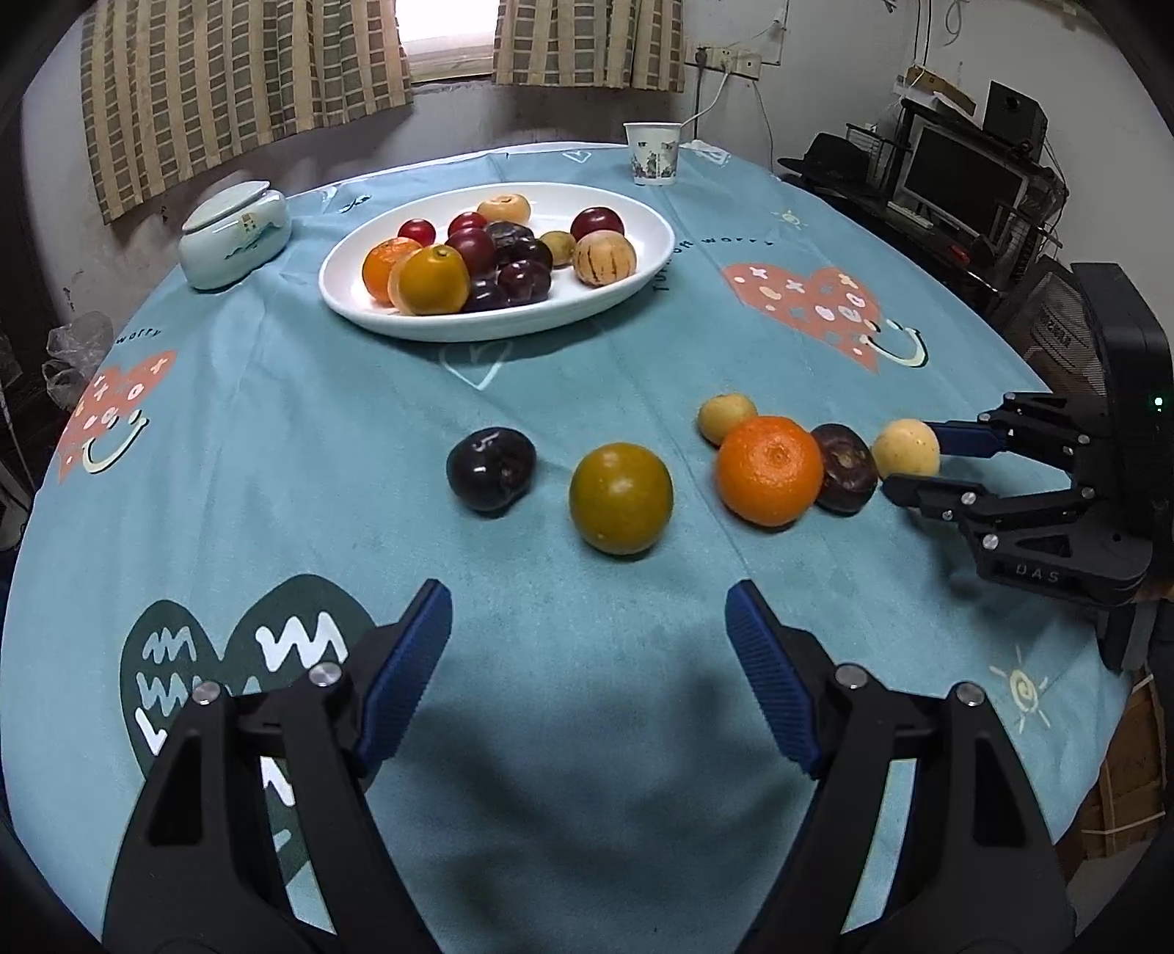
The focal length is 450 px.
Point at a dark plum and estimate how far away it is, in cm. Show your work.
Pixel: (490, 470)
Endpoints: (458, 498), (526, 437)
Apparent size = √((526 - 458)² + (498 - 437)²) = 91 px
Real size ≈ 3.5 cm
Distance from the camera = focal length × real size / apparent size = 450 × 3.5 / 91 = 17.3 cm
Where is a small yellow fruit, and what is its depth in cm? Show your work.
Pixel: (725, 417)
Endpoints: (701, 433), (746, 396)
Apparent size = √((746 - 701)² + (433 - 396)²) = 58 px
Real size ≈ 2.7 cm
Distance from the camera = focal length × real size / apparent size = 450 × 2.7 / 58 = 20.9 cm
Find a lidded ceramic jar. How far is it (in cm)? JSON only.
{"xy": [235, 235], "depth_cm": 28.9}
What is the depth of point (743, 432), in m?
0.17
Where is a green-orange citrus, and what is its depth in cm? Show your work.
Pixel: (621, 500)
Endpoints: (621, 442), (621, 557)
Apparent size = 557 - 442 = 115 px
Real size ≈ 4.0 cm
Distance from the camera = focal length × real size / apparent size = 450 × 4.0 / 115 = 15.7 cm
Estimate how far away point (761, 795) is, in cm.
10.7
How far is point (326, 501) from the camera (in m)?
0.17
